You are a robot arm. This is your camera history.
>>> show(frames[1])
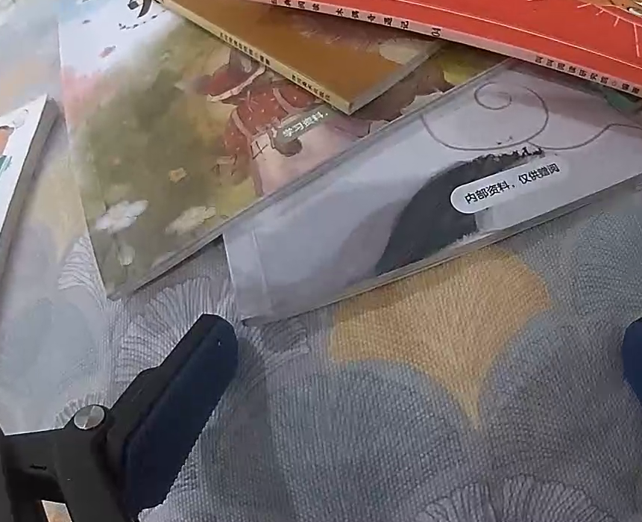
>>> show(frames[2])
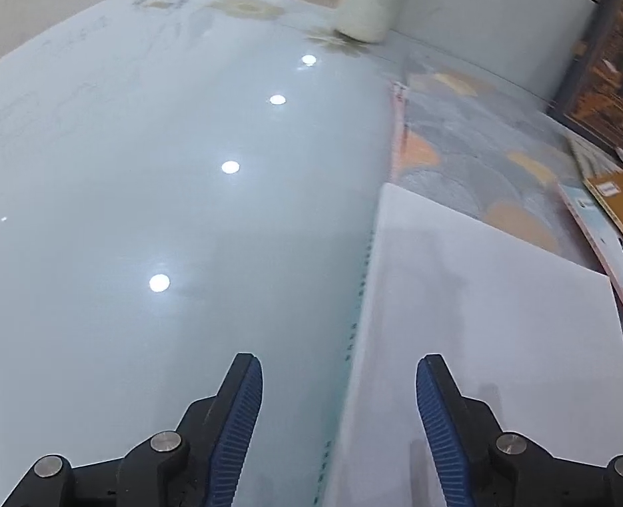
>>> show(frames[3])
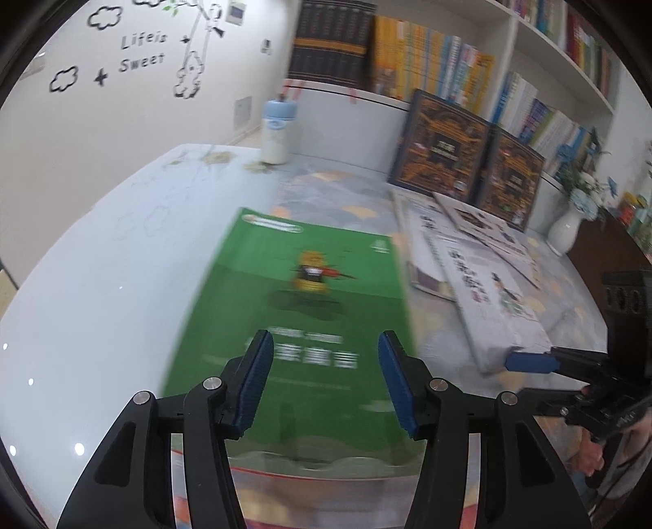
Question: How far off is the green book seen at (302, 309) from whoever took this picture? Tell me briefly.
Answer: That's 0.181 m.

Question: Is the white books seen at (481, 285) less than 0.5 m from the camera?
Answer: Yes

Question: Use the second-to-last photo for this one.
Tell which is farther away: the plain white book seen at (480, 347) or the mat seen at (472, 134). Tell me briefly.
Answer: That's the mat.

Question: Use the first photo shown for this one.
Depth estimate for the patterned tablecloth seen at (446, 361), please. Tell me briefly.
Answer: 0.106 m from the camera.

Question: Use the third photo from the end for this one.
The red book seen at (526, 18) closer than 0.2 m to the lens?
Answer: Yes

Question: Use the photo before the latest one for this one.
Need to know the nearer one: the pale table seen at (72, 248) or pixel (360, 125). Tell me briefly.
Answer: Going with the pale table seen at (72, 248).

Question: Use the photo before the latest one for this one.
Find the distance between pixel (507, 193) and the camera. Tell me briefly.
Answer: Close to 0.265 m.

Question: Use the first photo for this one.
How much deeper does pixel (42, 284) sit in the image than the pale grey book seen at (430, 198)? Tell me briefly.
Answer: Depth difference is 0.022 m.

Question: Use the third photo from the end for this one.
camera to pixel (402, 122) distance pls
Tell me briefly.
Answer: It's 0.131 m away.

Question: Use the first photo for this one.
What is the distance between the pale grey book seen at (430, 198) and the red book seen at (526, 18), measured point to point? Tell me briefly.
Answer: I'd say 0.077 m.

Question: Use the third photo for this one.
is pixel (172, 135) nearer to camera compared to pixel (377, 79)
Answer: No

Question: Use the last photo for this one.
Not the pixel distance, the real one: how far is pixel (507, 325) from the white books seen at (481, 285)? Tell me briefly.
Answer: My estimate is 0.070 m.

